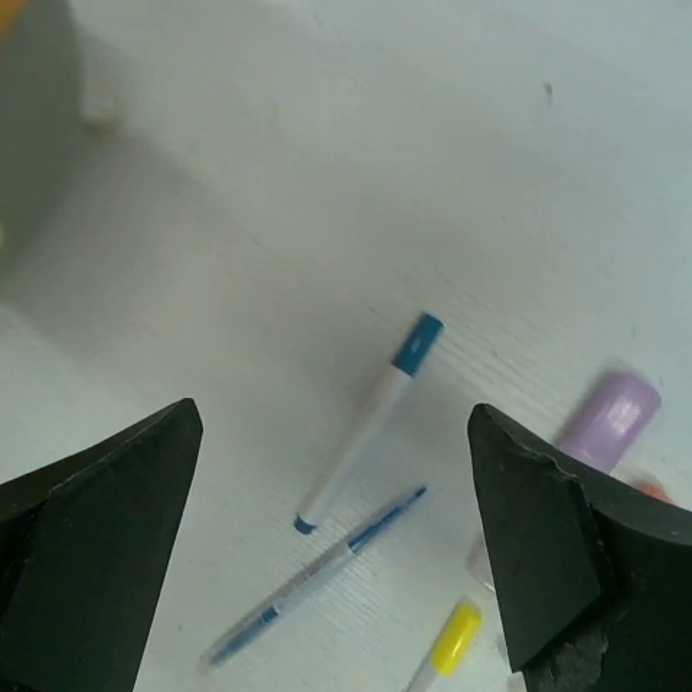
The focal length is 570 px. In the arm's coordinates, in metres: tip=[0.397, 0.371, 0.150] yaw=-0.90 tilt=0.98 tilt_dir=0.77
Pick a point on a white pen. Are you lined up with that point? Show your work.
White pen: at (372, 424)
Spot straight below the gripper: (379, 411)
Gap right in the image ≈ -0.004 m
Gap up in the image ≈ -0.006 m
Image right, in the arm's axes = (cos(yaw), sin(yaw)) = (cos(-0.90), sin(-0.90)) = (0.622, -0.783)
Image up, in the arm's axes = (-sin(yaw), cos(yaw)) = (0.783, 0.622)
Move = gap right × image right + gap up × image up = -0.004 × (0.622, -0.783) + (-0.006) × (0.783, 0.622) = (-0.007, -0.001) m
Goal = tip + move = (0.397, 0.371) + (-0.007, -0.001) = (0.390, 0.370) m
Distance to move = √((-0.007)² + (-0.001)²) = 0.007 m
Lined up (within 0.02 m)? 0.007 < 0.02, so yes
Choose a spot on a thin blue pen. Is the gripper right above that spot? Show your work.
Thin blue pen: at (312, 575)
Spot straight below the gripper: (379, 411)
Gap right in the image ≈ -0.033 m
Gap up in the image ≈ -0.082 m
Image right, in the arm's axes = (cos(yaw), sin(yaw)) = (cos(-0.90), sin(-0.90)) = (0.622, -0.783)
Image up, in the arm's axes = (-sin(yaw), cos(yaw)) = (0.783, 0.622)
Move = gap right × image right + gap up × image up = -0.033 × (0.622, -0.783) + (-0.082) × (0.783, 0.622) = (-0.085, -0.025) m
Goal = tip + move = (0.397, 0.371) + (-0.085, -0.025) = (0.312, 0.346) m
Distance to move = √((-0.085)² + (-0.025)²) = 0.089 m
Lined up (within 0.02 m)? 0.089 ≥ 0.02, so no
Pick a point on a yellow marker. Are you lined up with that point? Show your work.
Yellow marker: at (446, 637)
Spot straight below the gripper: (379, 411)
Gap right in the image ≈ 0.033 m
Gap up in the image ≈ -0.108 m
Image right, in the arm's axes = (cos(yaw), sin(yaw)) = (cos(-0.90), sin(-0.90)) = (0.622, -0.783)
Image up, in the arm's axes = (-sin(yaw), cos(yaw)) = (0.783, 0.622)
Move = gap right × image right + gap up × image up = 0.033 × (0.622, -0.783) + (-0.108) × (0.783, 0.622) = (-0.064, -0.093) m
Goal = tip + move = (0.397, 0.371) + (-0.064, -0.093) = (0.333, 0.278) m
Distance to move = √((-0.064)² + (-0.093)²) = 0.113 m
Lined up (within 0.02 m)? 0.113 ≥ 0.02, so no
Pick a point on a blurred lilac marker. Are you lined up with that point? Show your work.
Blurred lilac marker: at (604, 413)
Spot straight below the gripper: (379, 411)
Gap right in the image ≈ 0.102 m
Gap up in the image ≈ 0.000 m
Image right, in the arm's axes = (cos(yaw), sin(yaw)) = (cos(-0.90), sin(-0.90)) = (0.622, -0.783)
Image up, in the arm's axes = (-sin(yaw), cos(yaw)) = (0.783, 0.622)
Move = gap right × image right + gap up × image up = 0.102 × (0.622, -0.783) + 0.000 × (0.783, 0.622) = (0.063, -0.080) m
Goal = tip + move = (0.397, 0.371) + (0.063, -0.080) = (0.460, 0.291) m
Distance to move = √(0.063² + (-0.080)²) = 0.102 m
Lined up (within 0.02 m)? 0.102 ≥ 0.02, so no
